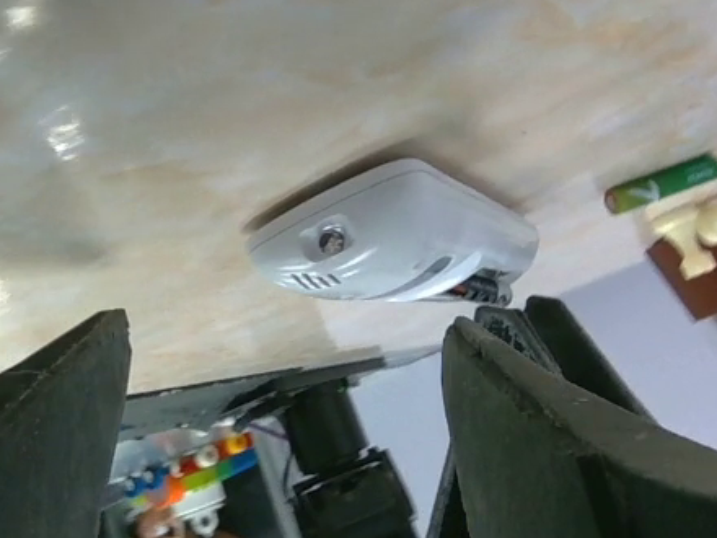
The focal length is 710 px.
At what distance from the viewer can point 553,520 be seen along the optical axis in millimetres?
92

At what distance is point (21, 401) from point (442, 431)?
80.5 cm

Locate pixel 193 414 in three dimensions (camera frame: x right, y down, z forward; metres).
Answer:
(-0.114, 0.100, 0.478)

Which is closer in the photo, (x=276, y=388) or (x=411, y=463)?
(x=276, y=388)

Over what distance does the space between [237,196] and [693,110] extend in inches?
5.59

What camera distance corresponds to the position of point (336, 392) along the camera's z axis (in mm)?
571

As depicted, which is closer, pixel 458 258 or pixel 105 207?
pixel 105 207

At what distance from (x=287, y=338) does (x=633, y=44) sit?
24.3 cm

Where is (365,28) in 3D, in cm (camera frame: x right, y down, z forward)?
(0.1, -3.3, 9.6)

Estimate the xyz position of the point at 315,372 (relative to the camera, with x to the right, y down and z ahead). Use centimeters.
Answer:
(-3.5, 7.9, 54.6)

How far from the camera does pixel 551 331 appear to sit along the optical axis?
0.823 feet

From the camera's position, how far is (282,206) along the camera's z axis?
156 mm

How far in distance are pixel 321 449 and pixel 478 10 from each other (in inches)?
19.23

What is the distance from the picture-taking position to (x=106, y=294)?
168mm

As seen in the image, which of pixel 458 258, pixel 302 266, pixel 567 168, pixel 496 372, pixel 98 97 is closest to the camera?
pixel 98 97

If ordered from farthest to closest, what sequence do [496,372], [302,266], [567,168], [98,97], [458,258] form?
[567,168] > [458,258] > [302,266] > [496,372] > [98,97]

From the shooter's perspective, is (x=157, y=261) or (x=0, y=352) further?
(x=0, y=352)

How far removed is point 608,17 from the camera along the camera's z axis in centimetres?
12.5

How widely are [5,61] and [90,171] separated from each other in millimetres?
33

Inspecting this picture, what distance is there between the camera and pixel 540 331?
25.1 centimetres

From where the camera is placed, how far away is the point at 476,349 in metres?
0.127

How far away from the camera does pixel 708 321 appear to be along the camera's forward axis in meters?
0.554
